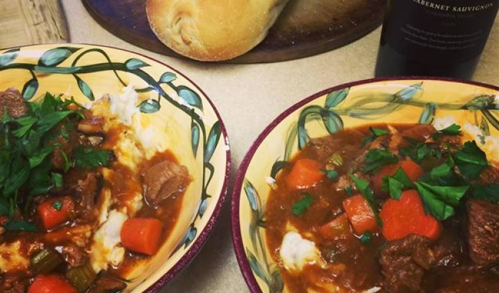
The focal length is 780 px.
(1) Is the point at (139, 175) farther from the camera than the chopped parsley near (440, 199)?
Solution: yes
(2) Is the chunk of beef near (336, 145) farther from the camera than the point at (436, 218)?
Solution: yes
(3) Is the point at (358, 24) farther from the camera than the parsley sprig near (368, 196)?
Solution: yes
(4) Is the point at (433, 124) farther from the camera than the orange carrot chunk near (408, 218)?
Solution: yes
